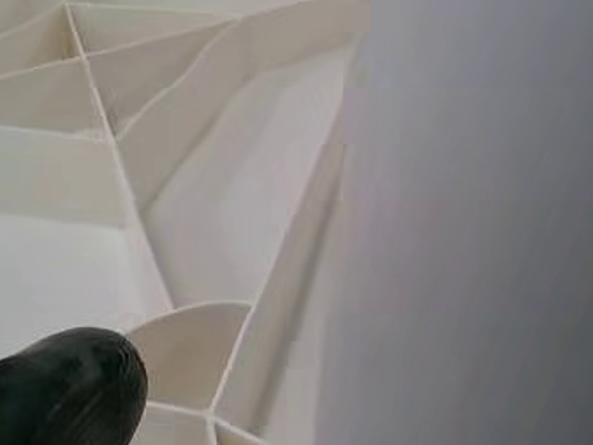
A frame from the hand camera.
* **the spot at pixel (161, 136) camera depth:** 27.5 cm
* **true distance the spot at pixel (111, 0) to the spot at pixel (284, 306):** 35.3 cm
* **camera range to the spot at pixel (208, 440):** 12.1 cm
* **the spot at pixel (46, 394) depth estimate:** 6.9 cm
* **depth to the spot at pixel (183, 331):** 15.4 cm
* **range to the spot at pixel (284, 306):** 18.2 cm
